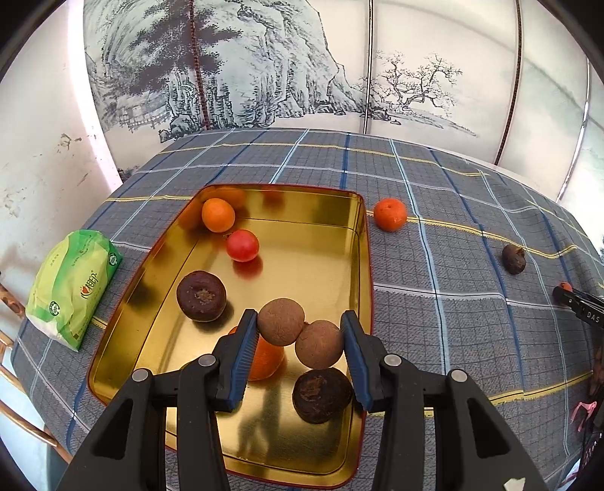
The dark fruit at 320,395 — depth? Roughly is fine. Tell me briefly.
118 mm, roughly.

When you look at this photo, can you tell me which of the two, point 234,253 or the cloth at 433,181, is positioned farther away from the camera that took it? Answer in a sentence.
The cloth at 433,181 is the farther one.

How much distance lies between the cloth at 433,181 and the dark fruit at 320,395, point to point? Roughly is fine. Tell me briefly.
Best guess: 382 mm.

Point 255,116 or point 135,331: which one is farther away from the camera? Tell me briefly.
Point 255,116, by depth.

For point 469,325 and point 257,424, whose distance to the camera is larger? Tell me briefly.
point 469,325

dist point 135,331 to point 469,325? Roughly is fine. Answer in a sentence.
It's about 292 mm.

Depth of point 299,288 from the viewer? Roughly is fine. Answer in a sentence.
The depth is 203 mm.

